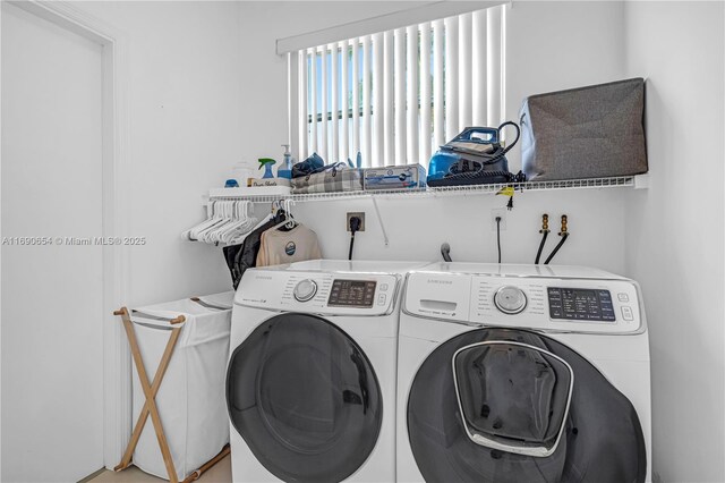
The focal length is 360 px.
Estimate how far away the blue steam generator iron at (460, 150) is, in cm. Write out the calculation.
Opposite edges: (428, 163), (500, 134)
Real size across the line of sight ≈ 35.7 cm
Size in pixels = √((500 - 428)² + (163 - 134)²) = 78 px
Depth = focal length · real size / size in pixels = 360 · 35.7 / 78 = 164.8 cm
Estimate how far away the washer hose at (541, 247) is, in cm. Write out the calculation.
Opposite edges: (546, 230), (535, 264)
Real size across the line of sight ≈ 17.6 cm
Size in pixels = √((546 - 535)² + (264 - 230)²) = 36 px
Depth = focal length · real size / size in pixels = 360 · 17.6 / 36 = 176.0 cm
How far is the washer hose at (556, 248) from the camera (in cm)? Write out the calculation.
Opposite edges: (568, 232), (545, 265)
Real size across the line of sight ≈ 19.0 cm
Size in pixels = √((568 - 545)² + (265 - 232)²) = 40 px
Depth = focal length · real size / size in pixels = 360 · 19.0 / 40 = 171.0 cm
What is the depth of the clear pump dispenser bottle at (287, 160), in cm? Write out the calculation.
Opposite edges: (285, 144), (285, 179)
Real size across the line of sight ≈ 21.2 cm
Size in pixels = 179 - 144 = 35 px
Depth = focal length · real size / size in pixels = 360 · 21.2 / 35 = 218.1 cm
